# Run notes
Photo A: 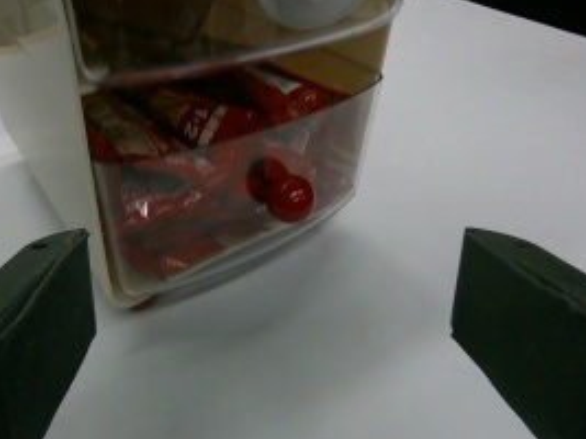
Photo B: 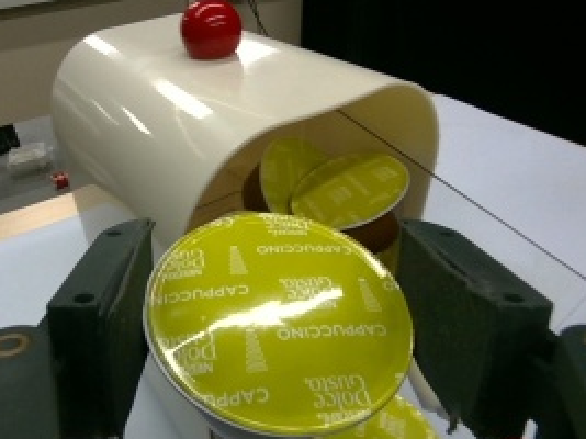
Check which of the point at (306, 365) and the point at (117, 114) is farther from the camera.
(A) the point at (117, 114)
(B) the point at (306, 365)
(A) the point at (117, 114)
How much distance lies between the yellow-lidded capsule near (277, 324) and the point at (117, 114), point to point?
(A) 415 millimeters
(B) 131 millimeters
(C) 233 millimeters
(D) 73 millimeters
(B) 131 millimeters
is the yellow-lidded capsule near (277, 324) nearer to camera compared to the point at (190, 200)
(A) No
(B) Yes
(B) Yes
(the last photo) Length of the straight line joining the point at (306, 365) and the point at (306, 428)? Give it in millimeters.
11 millimeters.
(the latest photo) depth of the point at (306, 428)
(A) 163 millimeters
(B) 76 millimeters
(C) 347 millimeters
(B) 76 millimeters
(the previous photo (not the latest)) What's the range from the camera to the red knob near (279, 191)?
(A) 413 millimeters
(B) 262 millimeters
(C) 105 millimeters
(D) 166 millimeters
(D) 166 millimeters
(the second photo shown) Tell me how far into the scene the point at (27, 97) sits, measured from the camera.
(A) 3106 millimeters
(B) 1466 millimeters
(B) 1466 millimeters
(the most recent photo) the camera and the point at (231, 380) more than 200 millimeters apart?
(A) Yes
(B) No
(B) No
